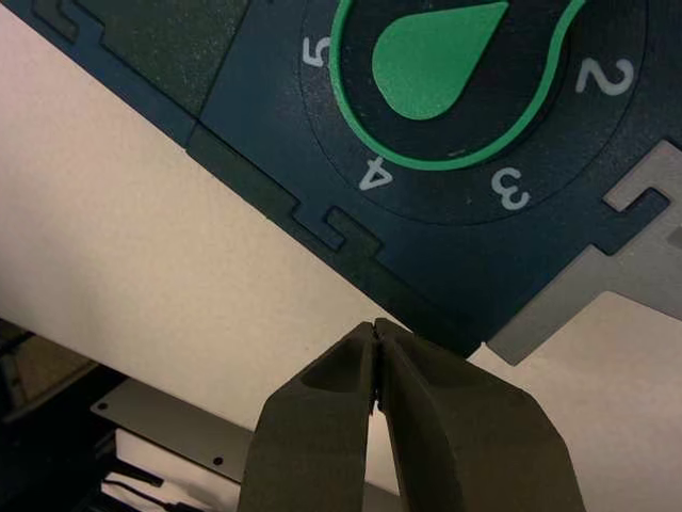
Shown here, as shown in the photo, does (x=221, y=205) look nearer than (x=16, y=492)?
Yes

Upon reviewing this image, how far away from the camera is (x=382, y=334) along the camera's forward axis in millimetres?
122

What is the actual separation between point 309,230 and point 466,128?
0.165 ft

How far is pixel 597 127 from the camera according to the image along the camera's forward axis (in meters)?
0.095

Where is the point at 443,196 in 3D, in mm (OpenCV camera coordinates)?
(26, -15, 112)

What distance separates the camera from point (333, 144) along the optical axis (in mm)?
117

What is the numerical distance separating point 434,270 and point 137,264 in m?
0.217

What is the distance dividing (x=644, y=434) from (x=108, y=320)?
314 millimetres

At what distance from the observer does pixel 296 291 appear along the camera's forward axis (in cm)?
24.4

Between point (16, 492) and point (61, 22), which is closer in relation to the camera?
point (61, 22)

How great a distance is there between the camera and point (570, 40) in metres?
0.090

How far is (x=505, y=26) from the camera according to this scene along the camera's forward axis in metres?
0.093

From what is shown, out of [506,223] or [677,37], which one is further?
[506,223]

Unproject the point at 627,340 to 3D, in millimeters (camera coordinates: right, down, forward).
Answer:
(123, 37, 192)

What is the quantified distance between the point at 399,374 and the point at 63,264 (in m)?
0.280

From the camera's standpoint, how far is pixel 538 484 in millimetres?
69

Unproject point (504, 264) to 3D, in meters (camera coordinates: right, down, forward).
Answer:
(0.041, 0.002, 0.112)

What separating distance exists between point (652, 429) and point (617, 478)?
0.108 ft

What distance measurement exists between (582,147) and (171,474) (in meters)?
0.494

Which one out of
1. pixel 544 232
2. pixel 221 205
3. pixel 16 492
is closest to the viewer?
pixel 544 232

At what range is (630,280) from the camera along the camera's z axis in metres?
0.103

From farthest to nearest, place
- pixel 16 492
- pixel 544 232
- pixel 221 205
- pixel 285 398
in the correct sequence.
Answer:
pixel 16 492, pixel 221 205, pixel 544 232, pixel 285 398

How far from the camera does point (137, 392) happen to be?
501mm
